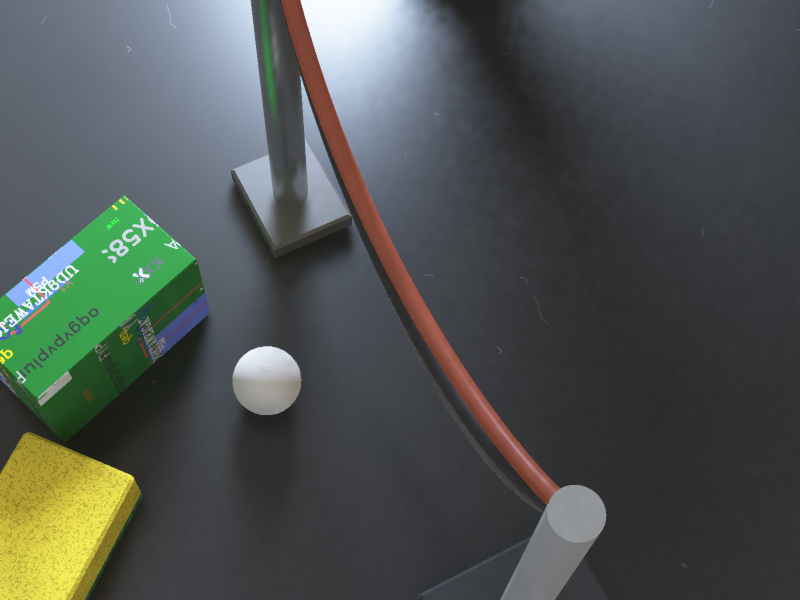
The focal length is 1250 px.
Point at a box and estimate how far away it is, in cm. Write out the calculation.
Position in the image: (97, 317)
Edges: (11, 390), (175, 242)
Size in the image = √((175 − 11)² + (390 − 242)²) = 221 px
Physical size ≈ 13.3 cm
Distance from the camera = focal length × physical size / size in the image = 1250 × 13.3 / 221 = 75.2 cm
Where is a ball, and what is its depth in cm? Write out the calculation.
Position in the image: (266, 380)
Edges: (243, 357), (290, 404)
Size in the image = √((290 − 243)² + (404 − 357)²) = 66 px
Physical size ≈ 4.1 cm
Distance from the camera = focal length × physical size / size in the image = 1250 × 4.1 / 66 = 77.7 cm
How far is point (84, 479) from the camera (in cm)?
73.3
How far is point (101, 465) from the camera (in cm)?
73.7
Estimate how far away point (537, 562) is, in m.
0.59
